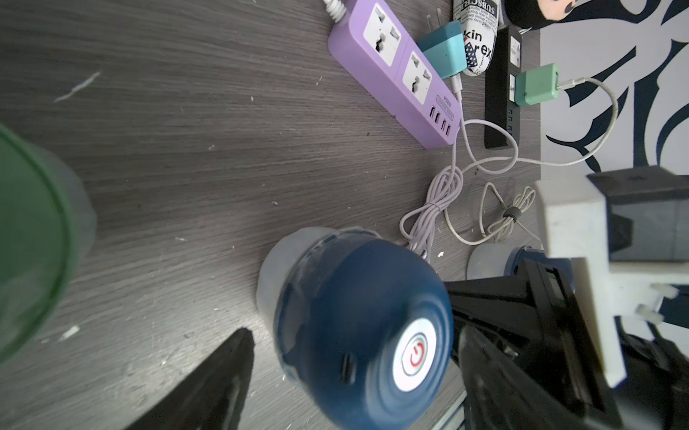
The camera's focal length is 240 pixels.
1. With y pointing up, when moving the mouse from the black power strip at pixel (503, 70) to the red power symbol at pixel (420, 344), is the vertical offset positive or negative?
negative
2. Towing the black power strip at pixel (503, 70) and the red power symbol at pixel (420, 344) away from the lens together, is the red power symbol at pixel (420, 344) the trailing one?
yes
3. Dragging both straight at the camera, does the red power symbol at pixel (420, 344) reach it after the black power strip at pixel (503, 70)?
no
